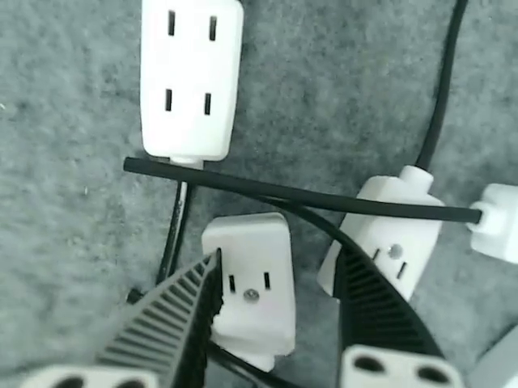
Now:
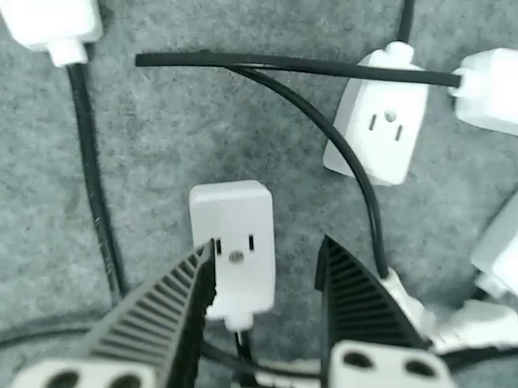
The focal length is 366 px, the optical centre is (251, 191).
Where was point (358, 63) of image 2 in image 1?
[371, 180]
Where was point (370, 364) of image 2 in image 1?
on the gripper
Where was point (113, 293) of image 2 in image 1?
hidden
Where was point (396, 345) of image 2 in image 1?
on the gripper
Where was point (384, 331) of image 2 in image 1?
on the gripper
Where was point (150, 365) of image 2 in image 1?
on the gripper
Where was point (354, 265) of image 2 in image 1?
on the gripper
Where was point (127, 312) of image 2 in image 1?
on the gripper
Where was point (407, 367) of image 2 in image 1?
on the gripper
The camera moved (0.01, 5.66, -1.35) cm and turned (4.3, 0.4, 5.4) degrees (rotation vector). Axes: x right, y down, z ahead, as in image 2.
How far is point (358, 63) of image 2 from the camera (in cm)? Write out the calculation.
Match in image 1: (371, 180)
Lens distortion: small
Corrected for the turn = (371, 180) rotated by (-4.3, -0.4, -5.4) degrees = (368, 196)
Disparity in y = 196 - 63 = 133 px
Pixels from centre = 196 - 191 = 5 px
Depth = (focal length · move down - pixels from centre · move ahead) / disparity = (366 · 5.66 - 5 · (-1.35)) / 133 = (2071.56 - (-6.75)) / 133 = 2078.31 / 133 = 15.6 cm
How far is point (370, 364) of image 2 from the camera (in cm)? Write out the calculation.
Match in image 1: it moves with the camera, so can't triangulate
Depth by eye ≈ 7.5 cm
